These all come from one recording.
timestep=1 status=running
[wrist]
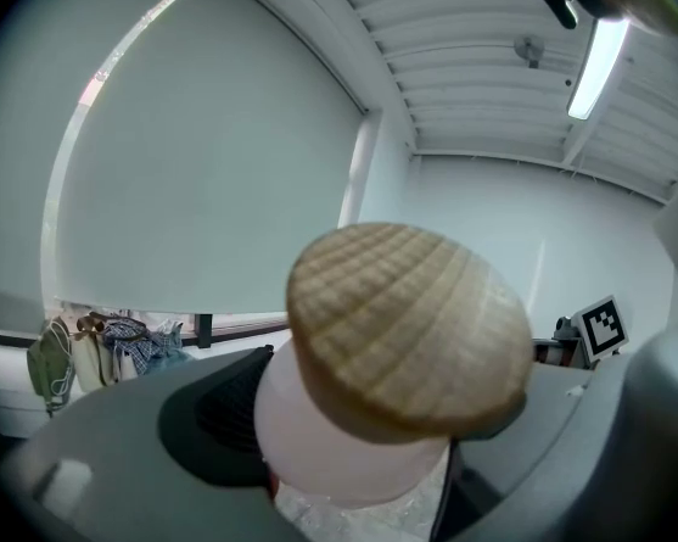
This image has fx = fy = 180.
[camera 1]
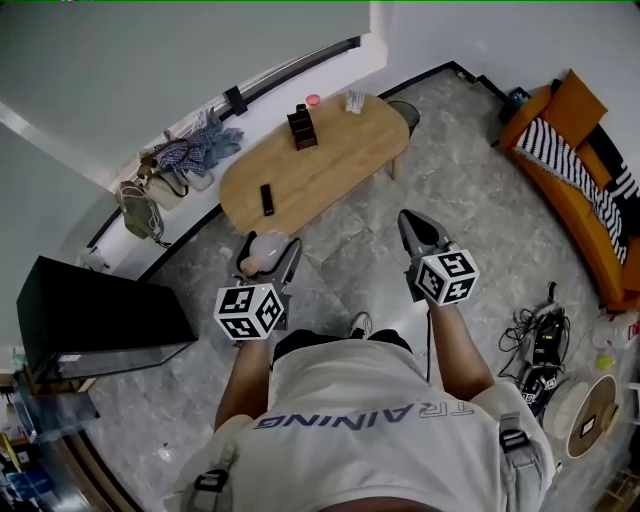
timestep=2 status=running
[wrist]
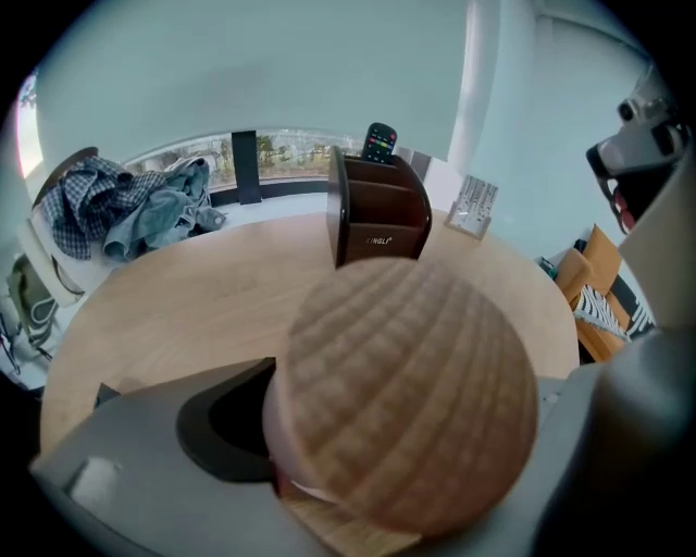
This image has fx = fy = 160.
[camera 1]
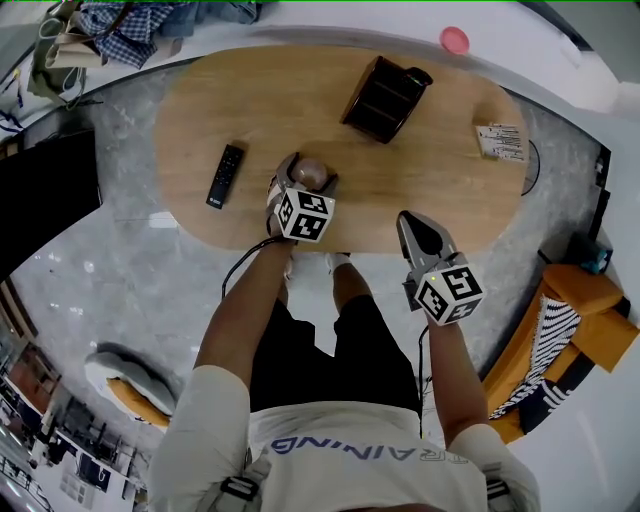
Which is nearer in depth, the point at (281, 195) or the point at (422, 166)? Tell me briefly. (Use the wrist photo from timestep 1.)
Going with the point at (281, 195).
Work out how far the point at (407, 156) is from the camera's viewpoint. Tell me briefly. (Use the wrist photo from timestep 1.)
Roughly 209 cm.
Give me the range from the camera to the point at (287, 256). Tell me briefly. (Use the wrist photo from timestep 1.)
Approximately 125 cm.
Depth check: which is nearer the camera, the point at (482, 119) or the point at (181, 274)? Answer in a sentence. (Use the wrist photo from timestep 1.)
The nearer one is the point at (181, 274).
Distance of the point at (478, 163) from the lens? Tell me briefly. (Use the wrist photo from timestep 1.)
174 cm.
